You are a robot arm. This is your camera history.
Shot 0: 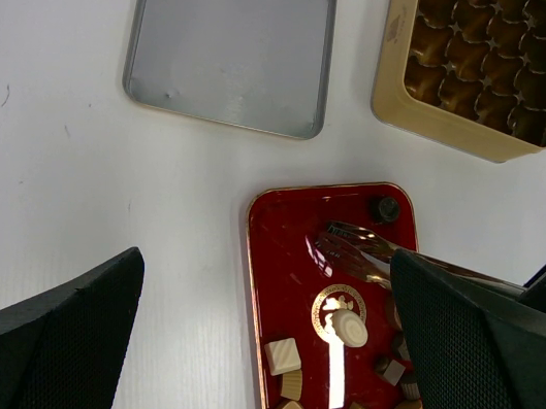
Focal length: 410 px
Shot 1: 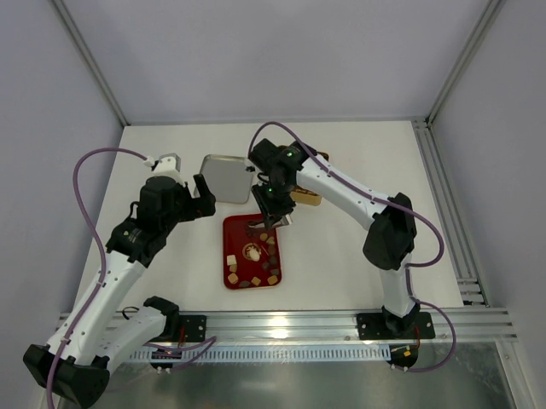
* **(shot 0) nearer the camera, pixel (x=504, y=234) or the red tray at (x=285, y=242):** the red tray at (x=285, y=242)
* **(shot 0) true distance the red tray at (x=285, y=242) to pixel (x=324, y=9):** 24.2 centimeters
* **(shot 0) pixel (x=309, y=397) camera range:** 35.8 centimeters
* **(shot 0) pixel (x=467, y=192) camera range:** 43.6 centimeters
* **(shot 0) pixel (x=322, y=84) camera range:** 40.4 centimeters
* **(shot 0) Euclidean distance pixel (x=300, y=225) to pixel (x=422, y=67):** 19.2 centimeters
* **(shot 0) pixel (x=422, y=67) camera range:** 38.9 centimeters
